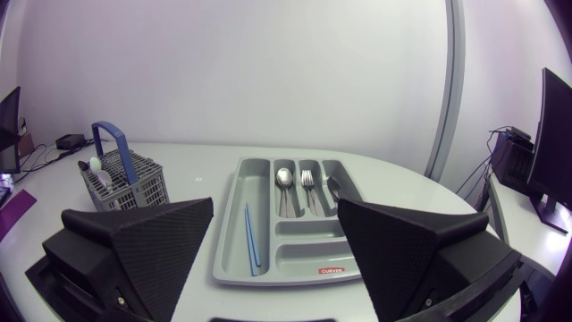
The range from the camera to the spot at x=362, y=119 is 75 centimeters.
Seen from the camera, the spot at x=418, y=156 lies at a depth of 81 centimeters.
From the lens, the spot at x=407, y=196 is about 48 centimeters away.
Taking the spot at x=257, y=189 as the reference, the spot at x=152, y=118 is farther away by 24 centimeters.
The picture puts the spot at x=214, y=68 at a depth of 68 centimeters.
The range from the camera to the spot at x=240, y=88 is 71 centimeters.
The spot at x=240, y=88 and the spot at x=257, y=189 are 39 centimeters apart.
